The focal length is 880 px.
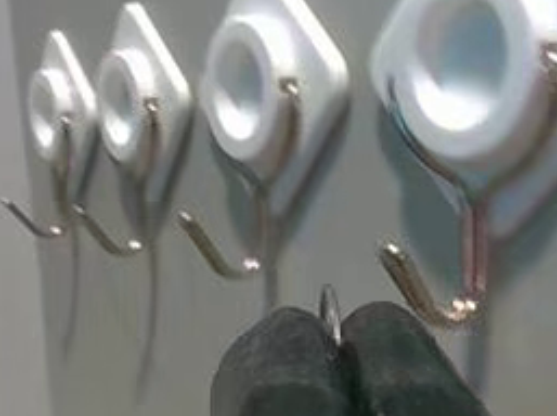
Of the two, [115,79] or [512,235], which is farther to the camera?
[115,79]

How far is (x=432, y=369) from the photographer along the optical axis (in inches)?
3.17

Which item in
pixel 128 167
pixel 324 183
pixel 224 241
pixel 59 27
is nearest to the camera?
pixel 324 183

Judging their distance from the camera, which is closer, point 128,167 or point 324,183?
point 324,183

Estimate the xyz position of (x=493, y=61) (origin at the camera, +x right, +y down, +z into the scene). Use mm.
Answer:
(29, -20, 121)

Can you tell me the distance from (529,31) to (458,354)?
1.99 inches

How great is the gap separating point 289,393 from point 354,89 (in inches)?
3.62

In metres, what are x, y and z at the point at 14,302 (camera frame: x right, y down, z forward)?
(-0.111, 0.040, 0.361)

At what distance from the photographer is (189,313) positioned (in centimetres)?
21.6

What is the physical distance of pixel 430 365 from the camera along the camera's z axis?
82 millimetres

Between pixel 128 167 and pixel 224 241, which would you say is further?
pixel 128 167

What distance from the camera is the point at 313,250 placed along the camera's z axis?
6.62 inches

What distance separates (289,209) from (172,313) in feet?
0.212

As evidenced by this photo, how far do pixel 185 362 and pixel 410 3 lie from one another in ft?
0.400

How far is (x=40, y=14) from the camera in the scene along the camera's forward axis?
29.1 cm

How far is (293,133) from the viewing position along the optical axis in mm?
171

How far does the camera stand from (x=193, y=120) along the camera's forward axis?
20.5 cm

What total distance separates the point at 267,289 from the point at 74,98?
11.2cm

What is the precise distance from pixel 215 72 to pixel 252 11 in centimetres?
1.6

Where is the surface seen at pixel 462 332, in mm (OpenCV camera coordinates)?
(28, 19, 135)

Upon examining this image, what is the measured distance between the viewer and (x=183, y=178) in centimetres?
21.3

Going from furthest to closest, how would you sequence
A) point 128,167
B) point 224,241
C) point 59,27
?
point 59,27, point 128,167, point 224,241

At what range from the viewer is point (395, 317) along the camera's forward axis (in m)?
0.096
